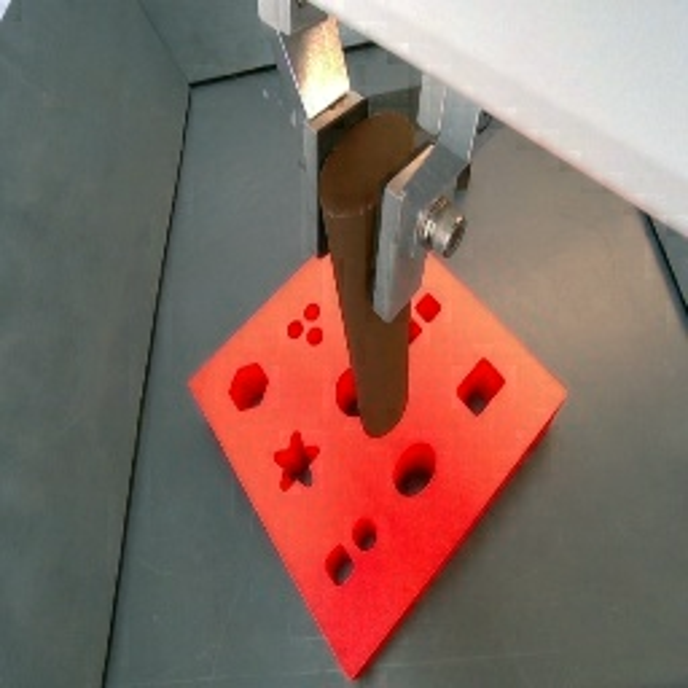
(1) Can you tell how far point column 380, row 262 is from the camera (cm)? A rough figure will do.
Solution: 12 cm
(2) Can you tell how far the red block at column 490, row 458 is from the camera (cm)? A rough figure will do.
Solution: 32 cm
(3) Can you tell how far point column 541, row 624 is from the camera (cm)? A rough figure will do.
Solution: 31 cm
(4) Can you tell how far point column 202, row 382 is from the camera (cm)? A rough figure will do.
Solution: 38 cm
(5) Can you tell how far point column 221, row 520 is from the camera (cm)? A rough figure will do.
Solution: 38 cm
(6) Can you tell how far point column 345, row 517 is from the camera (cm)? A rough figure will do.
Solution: 32 cm
